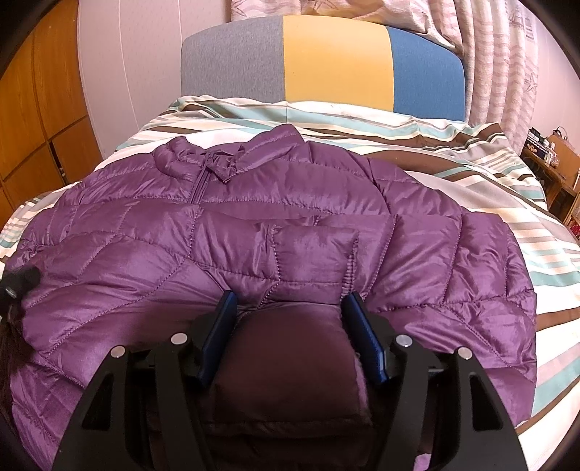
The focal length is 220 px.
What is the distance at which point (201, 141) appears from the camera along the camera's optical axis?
1.159 ft

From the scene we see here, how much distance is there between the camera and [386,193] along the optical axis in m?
0.168

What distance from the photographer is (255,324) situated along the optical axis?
10.1 centimetres

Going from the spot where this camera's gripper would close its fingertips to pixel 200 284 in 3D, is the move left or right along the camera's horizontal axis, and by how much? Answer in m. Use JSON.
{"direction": "left", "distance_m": 0.054}

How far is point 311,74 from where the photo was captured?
0.582 meters

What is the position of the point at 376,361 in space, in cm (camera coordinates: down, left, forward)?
(4.2, -3.0, 6.6)

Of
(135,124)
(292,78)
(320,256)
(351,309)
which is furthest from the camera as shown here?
(135,124)

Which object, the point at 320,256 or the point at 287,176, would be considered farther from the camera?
the point at 287,176

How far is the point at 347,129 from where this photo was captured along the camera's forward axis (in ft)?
1.989

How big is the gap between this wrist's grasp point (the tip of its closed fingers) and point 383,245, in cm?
6.6

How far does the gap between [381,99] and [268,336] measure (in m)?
0.822

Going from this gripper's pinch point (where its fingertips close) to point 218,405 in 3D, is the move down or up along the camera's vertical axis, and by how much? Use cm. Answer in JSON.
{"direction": "down", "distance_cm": 2.0}

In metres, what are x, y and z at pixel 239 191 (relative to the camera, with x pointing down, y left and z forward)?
(-0.042, 0.041, 0.177)

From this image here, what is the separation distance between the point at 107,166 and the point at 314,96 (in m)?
0.652

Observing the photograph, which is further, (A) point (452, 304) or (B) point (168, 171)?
(B) point (168, 171)

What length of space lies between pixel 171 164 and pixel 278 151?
4.53 inches

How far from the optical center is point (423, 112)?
2.049ft

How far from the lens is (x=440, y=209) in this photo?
0.506ft

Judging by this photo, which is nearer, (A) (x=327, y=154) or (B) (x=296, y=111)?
(A) (x=327, y=154)

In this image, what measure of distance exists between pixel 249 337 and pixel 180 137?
26.5cm

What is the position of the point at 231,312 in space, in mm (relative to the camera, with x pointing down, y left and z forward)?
(33, 28, 101)

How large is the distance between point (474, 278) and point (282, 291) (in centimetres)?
12.5

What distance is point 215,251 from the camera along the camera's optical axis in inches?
5.07

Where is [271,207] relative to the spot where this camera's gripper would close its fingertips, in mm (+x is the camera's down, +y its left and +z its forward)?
(-62, 14, 31)

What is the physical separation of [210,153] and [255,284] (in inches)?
6.90

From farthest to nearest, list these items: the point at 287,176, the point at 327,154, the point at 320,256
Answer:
1. the point at 327,154
2. the point at 287,176
3. the point at 320,256

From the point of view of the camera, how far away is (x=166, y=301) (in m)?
0.117
